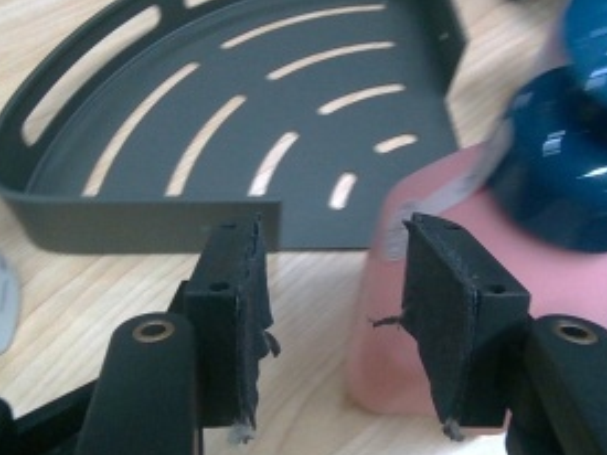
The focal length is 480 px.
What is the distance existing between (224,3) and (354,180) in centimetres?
15.8

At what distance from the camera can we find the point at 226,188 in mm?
236

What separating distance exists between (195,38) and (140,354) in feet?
0.884

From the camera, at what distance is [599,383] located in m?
0.060

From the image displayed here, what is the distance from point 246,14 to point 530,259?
10.92 inches

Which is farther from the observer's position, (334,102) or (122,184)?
(334,102)

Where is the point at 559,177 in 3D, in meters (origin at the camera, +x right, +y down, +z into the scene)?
(0.041, -0.008, 0.077)

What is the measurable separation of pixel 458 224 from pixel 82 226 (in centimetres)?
15.6

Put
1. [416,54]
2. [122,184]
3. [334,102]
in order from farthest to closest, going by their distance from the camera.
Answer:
[416,54] → [334,102] → [122,184]

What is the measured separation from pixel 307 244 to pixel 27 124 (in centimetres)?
16.7

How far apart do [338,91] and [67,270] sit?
17.5cm

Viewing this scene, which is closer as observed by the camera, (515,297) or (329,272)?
(515,297)

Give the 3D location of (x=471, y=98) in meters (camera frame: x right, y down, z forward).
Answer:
(0.099, -0.077, 0.288)

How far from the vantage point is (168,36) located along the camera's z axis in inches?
11.47

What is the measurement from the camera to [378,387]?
15.9 cm

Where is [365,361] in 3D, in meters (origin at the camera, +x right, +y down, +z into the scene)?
(0.020, 0.043, 0.154)

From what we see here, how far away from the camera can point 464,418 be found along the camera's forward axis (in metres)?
0.078

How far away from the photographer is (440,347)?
0.085 metres

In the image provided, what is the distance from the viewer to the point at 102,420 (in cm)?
5.4

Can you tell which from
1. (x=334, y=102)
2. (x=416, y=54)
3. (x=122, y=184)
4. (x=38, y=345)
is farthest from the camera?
(x=416, y=54)

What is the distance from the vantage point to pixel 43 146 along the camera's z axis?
0.769 feet

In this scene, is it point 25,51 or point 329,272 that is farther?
point 25,51

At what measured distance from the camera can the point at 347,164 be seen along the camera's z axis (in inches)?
9.85
